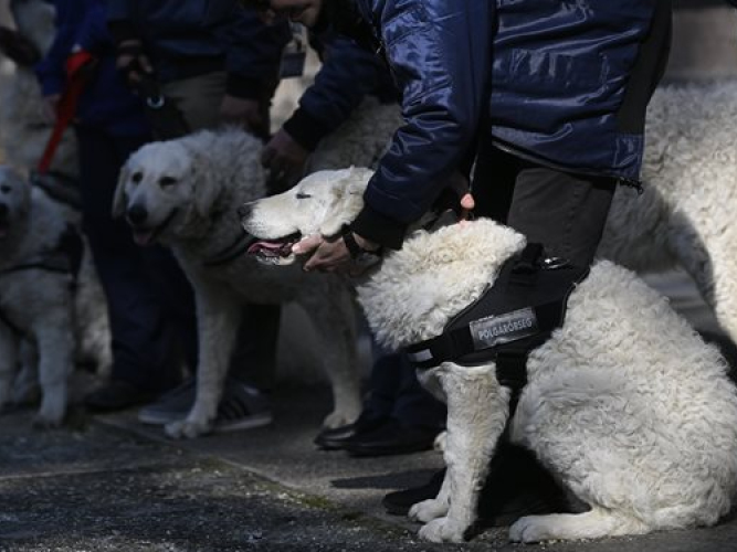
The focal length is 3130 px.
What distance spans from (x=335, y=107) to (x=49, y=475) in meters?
1.74

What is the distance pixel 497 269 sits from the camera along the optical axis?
28.7ft

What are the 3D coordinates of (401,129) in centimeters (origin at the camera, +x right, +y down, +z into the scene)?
(9, -40, 848)

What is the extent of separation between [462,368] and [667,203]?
3027 mm

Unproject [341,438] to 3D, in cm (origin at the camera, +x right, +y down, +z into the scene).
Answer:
(-10, 62, 1196)

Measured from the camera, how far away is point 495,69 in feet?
28.2

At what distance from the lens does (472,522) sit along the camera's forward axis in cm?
884

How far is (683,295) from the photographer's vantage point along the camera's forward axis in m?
16.4

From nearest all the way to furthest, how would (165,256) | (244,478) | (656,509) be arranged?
1. (656,509)
2. (244,478)
3. (165,256)

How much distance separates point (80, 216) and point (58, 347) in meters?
1.71

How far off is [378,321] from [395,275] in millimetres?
174

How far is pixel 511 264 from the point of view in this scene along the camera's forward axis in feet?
28.7

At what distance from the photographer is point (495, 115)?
8.66 m

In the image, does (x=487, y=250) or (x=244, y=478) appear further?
(x=244, y=478)

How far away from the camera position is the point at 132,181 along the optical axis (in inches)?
502

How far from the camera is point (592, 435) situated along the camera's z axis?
8.55 meters

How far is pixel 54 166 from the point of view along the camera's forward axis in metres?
15.9

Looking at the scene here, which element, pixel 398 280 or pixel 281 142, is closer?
pixel 398 280

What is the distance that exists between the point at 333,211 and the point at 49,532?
1.44 m

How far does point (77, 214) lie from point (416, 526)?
6.47 m

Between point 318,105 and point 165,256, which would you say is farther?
point 165,256

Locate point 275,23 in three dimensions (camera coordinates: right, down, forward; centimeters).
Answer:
(-36, -98, 1216)

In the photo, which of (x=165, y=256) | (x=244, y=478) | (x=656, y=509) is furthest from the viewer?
(x=165, y=256)
